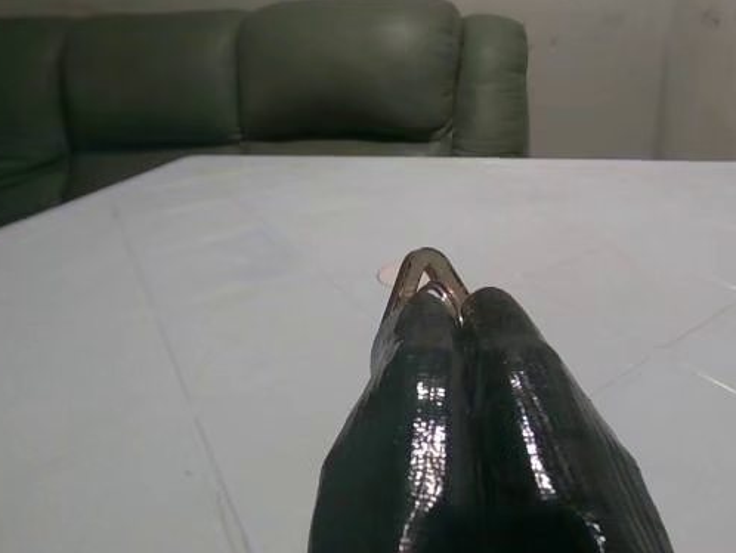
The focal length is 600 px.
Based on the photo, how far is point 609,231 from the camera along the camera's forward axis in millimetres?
464

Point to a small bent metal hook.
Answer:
[423,265]

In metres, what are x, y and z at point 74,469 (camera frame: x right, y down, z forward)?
(-0.111, 0.074, 0.232)

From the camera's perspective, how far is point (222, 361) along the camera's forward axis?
0.992 ft

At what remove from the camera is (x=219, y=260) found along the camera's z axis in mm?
439

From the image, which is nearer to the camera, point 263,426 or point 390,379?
point 390,379

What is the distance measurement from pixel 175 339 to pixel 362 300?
4.22 inches

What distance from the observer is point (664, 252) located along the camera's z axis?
1.370 feet

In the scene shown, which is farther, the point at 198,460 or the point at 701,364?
the point at 701,364

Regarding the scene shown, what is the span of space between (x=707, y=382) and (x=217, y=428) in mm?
217

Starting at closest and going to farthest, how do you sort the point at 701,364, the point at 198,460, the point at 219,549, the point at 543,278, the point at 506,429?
the point at 506,429, the point at 219,549, the point at 198,460, the point at 701,364, the point at 543,278

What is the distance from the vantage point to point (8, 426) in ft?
0.859

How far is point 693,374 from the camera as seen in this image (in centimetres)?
26.7

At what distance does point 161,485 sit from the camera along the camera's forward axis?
22.0cm

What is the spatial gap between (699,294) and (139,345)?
1.060 ft

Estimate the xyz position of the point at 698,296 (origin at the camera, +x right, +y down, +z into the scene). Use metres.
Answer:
(0.198, 0.012, 0.345)

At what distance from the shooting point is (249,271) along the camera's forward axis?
1.366 feet
